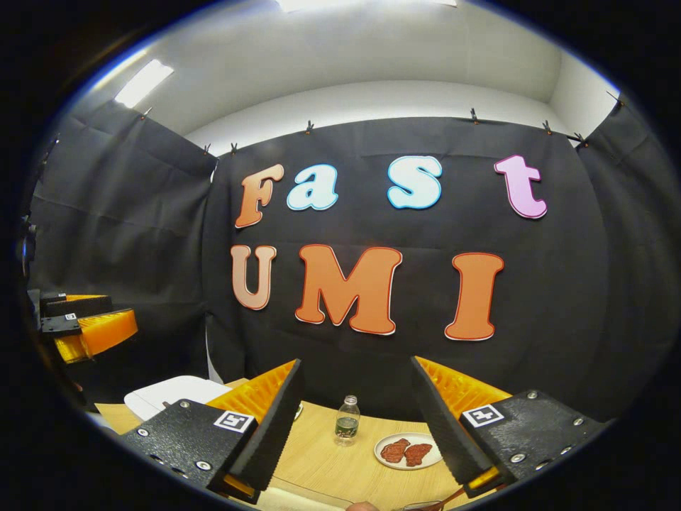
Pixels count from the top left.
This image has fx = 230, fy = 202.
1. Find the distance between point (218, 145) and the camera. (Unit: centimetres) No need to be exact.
124 cm
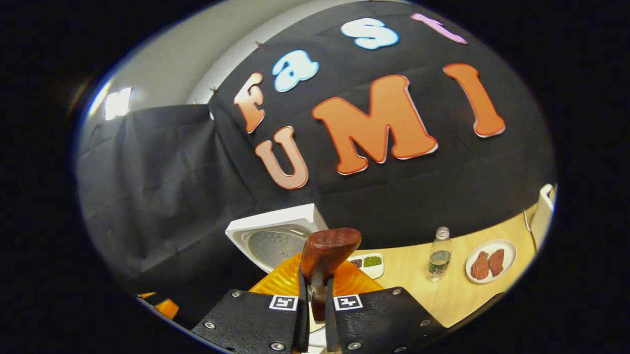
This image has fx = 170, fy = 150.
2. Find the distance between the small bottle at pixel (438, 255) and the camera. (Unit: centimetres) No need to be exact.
26 cm
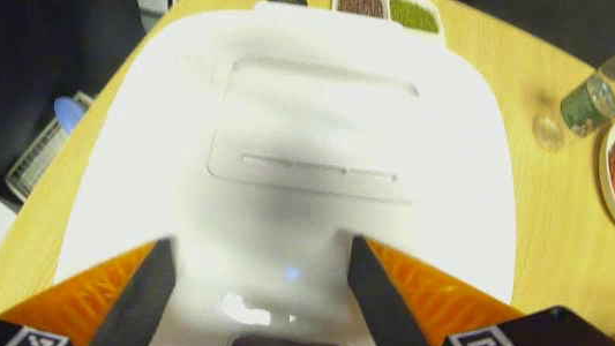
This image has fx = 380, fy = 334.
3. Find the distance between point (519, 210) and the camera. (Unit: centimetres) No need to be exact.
39 cm
